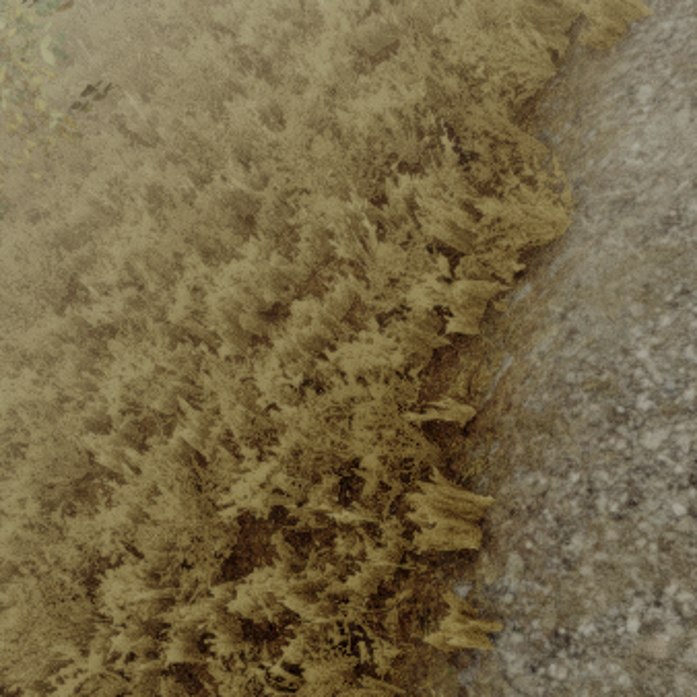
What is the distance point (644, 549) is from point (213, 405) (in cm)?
264

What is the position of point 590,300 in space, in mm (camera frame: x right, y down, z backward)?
(1156, -200, -3292)

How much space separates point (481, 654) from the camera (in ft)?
9.09

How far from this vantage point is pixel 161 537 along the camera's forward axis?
13.3 feet

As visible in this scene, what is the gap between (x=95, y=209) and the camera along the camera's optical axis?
243 inches

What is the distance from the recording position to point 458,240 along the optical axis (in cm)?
419

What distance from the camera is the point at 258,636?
379 cm

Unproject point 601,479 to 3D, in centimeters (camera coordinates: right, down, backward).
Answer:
(109, 58, -283)

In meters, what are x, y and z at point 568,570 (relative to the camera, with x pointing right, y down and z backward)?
(0.93, 0.95, -2.71)

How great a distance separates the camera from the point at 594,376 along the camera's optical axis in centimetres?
309

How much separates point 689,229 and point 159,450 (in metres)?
3.35

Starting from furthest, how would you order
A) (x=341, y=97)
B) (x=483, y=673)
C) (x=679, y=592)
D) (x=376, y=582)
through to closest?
(x=341, y=97), (x=376, y=582), (x=483, y=673), (x=679, y=592)

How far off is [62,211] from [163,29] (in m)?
2.32

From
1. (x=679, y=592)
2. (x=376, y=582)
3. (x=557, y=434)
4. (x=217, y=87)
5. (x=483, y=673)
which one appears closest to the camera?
(x=679, y=592)

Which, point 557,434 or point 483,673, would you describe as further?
point 557,434

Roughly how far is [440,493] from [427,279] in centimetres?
139

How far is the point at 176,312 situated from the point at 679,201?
326 centimetres

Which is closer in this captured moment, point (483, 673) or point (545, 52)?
point (483, 673)

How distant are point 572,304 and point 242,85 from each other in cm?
406

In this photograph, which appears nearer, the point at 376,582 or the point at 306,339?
the point at 376,582

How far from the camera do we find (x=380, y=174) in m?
5.16

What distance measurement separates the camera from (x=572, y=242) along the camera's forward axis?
11.7 ft

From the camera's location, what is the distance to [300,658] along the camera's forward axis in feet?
10.6
